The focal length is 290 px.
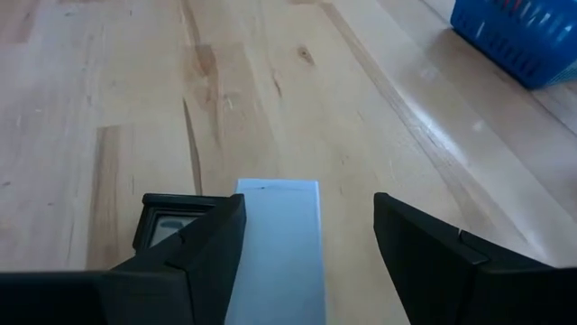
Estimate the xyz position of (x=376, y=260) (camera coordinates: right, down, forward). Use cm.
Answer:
(3.8, 4.2, 12.4)

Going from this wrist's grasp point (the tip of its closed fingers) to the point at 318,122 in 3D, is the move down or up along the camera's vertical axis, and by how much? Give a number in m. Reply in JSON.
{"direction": "up", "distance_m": 0.041}

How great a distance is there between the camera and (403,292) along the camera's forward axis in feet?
0.279

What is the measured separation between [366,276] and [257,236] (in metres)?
0.049

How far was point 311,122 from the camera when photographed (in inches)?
6.56

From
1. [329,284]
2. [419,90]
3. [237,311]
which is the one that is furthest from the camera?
[419,90]

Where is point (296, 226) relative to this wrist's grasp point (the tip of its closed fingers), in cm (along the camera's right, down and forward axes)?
(-0.7, 0.6, 0.1)

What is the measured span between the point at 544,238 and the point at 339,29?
0.184m

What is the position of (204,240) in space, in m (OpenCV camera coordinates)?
(-0.020, 0.019, 0.071)

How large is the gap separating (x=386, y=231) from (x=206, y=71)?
144 mm

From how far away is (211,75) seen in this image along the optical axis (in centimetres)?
18.2

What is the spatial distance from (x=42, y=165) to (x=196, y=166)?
0.070 meters

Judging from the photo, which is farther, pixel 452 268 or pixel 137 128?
pixel 137 128

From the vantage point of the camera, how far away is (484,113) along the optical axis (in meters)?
0.186

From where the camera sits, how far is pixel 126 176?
0.137 m

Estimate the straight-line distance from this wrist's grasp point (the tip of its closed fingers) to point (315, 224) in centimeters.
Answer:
0.6

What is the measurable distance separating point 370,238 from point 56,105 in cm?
17.5

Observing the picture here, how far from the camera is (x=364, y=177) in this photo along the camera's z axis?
148mm

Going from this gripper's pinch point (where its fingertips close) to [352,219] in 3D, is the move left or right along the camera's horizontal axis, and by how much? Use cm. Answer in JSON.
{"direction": "right", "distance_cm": 1.9}

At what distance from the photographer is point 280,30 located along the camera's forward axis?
218 mm

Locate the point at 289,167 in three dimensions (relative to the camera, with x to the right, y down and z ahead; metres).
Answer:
(0.001, 0.003, 0.147)

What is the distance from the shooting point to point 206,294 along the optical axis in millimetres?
70

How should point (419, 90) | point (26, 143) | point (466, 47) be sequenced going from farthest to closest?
point (466, 47)
point (419, 90)
point (26, 143)

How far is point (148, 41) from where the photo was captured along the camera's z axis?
19.5cm

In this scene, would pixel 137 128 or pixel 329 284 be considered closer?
pixel 329 284

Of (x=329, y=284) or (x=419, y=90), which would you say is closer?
(x=329, y=284)

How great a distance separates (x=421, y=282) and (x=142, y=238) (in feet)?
0.321
